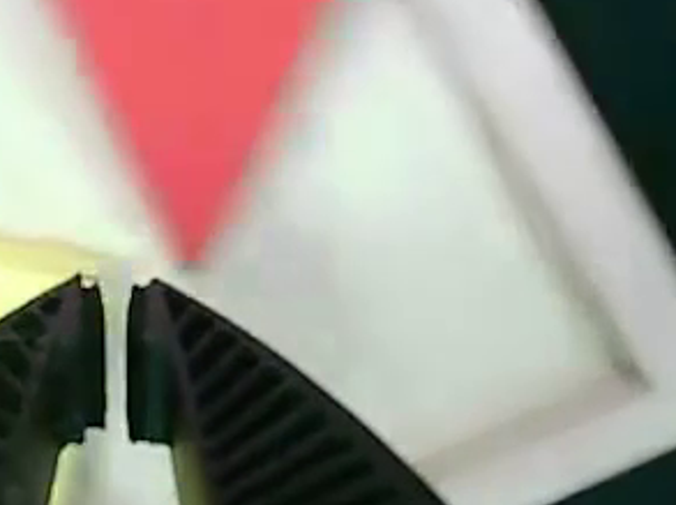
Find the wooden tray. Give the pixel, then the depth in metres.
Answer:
[605,208], 0.147 metres

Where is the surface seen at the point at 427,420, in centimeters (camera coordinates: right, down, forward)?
(1.3, 2.5, 16.2)

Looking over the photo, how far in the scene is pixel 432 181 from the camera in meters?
0.145

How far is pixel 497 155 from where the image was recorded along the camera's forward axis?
0.470ft

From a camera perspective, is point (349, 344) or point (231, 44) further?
point (349, 344)

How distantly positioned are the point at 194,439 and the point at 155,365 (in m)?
0.016

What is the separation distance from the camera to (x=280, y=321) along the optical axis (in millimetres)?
152

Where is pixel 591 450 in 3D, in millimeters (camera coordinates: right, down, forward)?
(37, 29, 167)

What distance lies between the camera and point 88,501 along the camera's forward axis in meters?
0.160

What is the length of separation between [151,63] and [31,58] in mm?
17

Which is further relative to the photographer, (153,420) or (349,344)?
(349,344)

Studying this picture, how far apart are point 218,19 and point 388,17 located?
2.2 cm

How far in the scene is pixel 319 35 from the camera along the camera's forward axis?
0.132m

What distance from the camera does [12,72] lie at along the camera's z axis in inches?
5.11

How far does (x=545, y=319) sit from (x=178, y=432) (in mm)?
66

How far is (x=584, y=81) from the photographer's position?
143 millimetres

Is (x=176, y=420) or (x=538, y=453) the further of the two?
(x=538, y=453)

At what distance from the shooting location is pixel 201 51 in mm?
126
